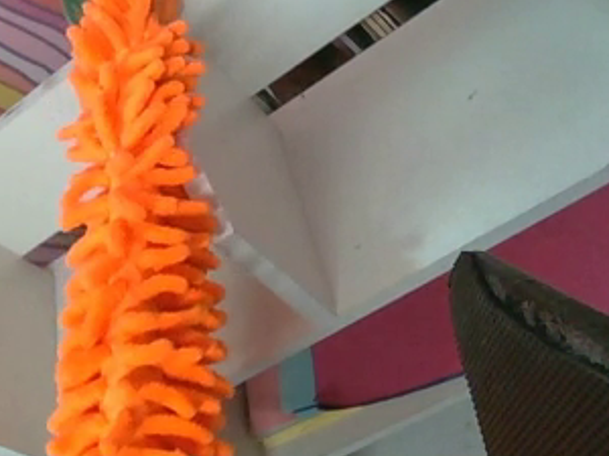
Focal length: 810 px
Is the spot at (595, 343) less than 20 centimeters from the camera? Reply YES or NO.
YES

Next: the spot at (354, 266) or the spot at (191, 270), which is closer to the camera?
spot at (191, 270)

How much is the distance from the spot at (595, 343) to the spot at (354, 266) in centimetres? Number only.
29.0

Calculate the distance from the spot at (17, 398) to the spot at (191, 270). (in centimetres) Number only.
18.9

Could you estimate how far the spot at (279, 9) is from the camera in centimetres? Number only.
40.6

Identify whichever of the spot at (569, 367) and the spot at (17, 398) lies farther from the camera.
spot at (17, 398)

depth from camera for the spot at (437, 434)
(in centimetres) Number only.
60.4

Please estimate how far the spot at (569, 367) lies from the spot at (279, 9). (in centimetres) Number only.
32.7

